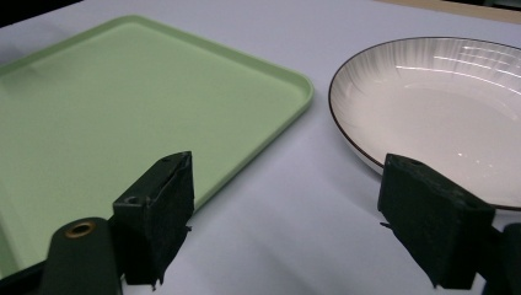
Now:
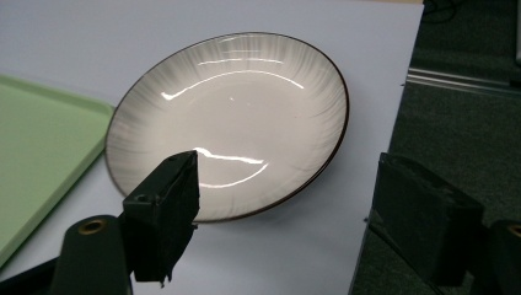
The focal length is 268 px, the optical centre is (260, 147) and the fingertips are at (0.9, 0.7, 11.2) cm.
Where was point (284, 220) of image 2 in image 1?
out of view
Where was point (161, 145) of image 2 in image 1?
[362, 125]
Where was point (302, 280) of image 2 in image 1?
out of view
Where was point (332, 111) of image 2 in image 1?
out of view
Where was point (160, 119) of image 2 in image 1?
[361, 102]
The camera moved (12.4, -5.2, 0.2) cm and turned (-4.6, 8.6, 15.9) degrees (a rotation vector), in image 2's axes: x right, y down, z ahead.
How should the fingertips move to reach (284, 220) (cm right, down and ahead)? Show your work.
Same point in image 1: out of view, so can't triangulate
Depth ≈ 17.3 cm
Right of the camera = (x - centre x) · depth / focal length = (284 - 260) · 17.3 / 268 = 1.5 cm
Down from the camera = (y - centre y) · depth / focal length = (220 - 147) · 17.3 / 268 = 4.7 cm
Offset = (right, down, depth) - fingertips = (1.5, 4.7, 17.3) - (0.9, 0.7, 11.2) = (0.6, 4.0, 6.1) cm
Would the fingertips close on that exact spot? no
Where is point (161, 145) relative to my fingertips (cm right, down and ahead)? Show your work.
Same point in image 1: (362, 125)
Lens distortion: small
With the camera's turn undone = (362, 125) rotated by (4.6, -8.6, -15.9) degrees = (307, 84)
Parallax in x = 307 - 161 = 146 px
Pixels from centre = 307 - 260 = 47 px
Depth = (focal length · move right - pixels from centre · move ahead) / parallax = (268 · 12.4 - 47 · 0.2) / 146 = (3323.2 - 9.4) / 146 = 3313.8 / 146 = 22.7 cm
Right of the camera = (x - centre x) · depth / focal length = (161 - 260) · 22.7 / 268 = -8.4 cm
Down from the camera = (y - centre y) · depth / focal length = (145 - 147) · 22.7 / 268 = -0.2 cm
Offset = (right, down, depth) - fingertips = (-8.4, -0.2, 22.7) - (0.9, 0.7, 11.2) = (-9.3, -0.9, 11.5) cm
Would the fingertips close on that exact spot? no
